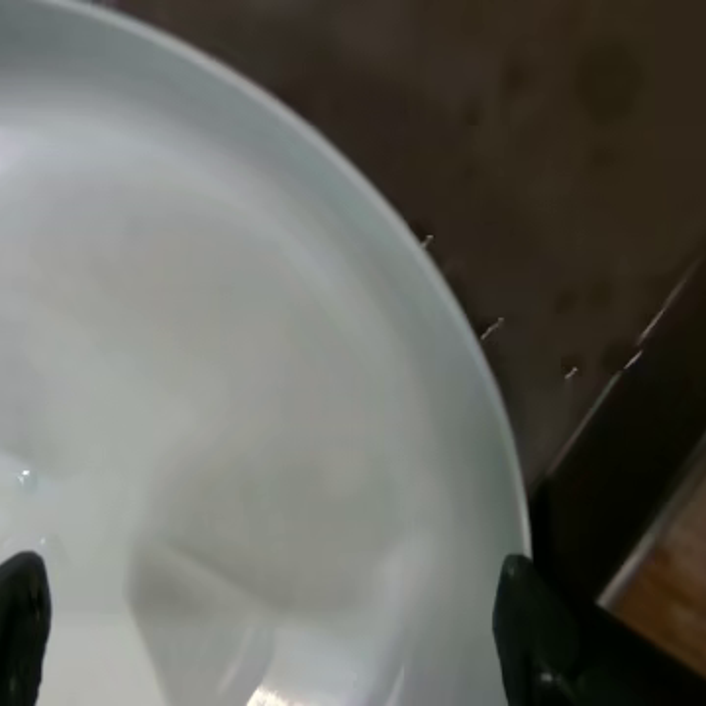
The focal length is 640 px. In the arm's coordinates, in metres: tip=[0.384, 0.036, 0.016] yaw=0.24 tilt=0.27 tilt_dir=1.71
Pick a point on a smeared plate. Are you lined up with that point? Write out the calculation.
Smeared plate: at (144, 295)
Going straight down, the gripper lands at: (269, 525)
Gap right in the image ≈ -0.022 m
Gap up in the image ≈ 0.041 m
Image right, in the arm's axes = (cos(yaw), sin(yaw)) = (cos(0.24), sin(0.24)) = (0.971, 0.238)
Image up, in the arm's axes = (-sin(yaw), cos(yaw)) = (-0.238, 0.971)
Move = gap right × image right + gap up × image up = -0.022 × (0.971, 0.238) + 0.041 × (-0.238, 0.971) = (-0.031, 0.035) m
New position = tip + move = (0.384, 0.036) + (-0.031, 0.035) = (0.353, 0.071) m
Length of the move = √((-0.031)² + 0.035²) = 0.047 m
Lined up (within 0.02 m)? 0.047 ≥ 0.02, so no
